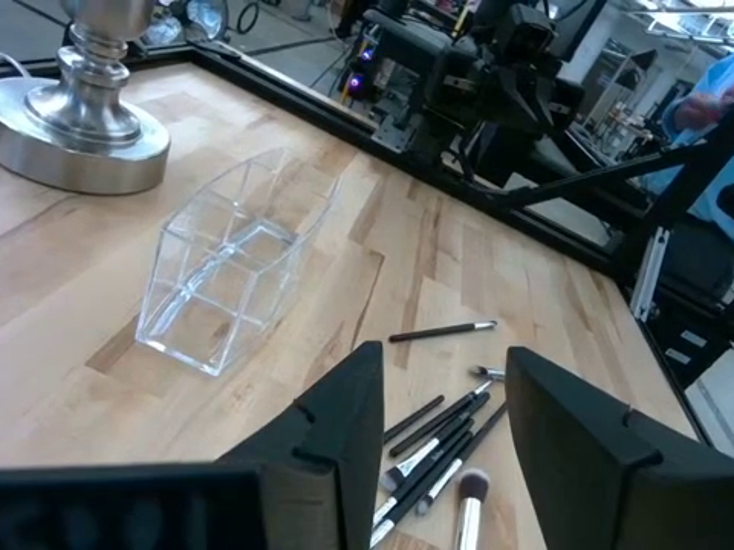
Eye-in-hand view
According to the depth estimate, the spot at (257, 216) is 17 inches from the camera.
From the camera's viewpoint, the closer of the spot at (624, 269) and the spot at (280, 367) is the spot at (280, 367).
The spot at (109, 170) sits 15 inches from the camera.
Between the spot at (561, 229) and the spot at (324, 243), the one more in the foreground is the spot at (324, 243).
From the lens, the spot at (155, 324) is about 12 inches away.
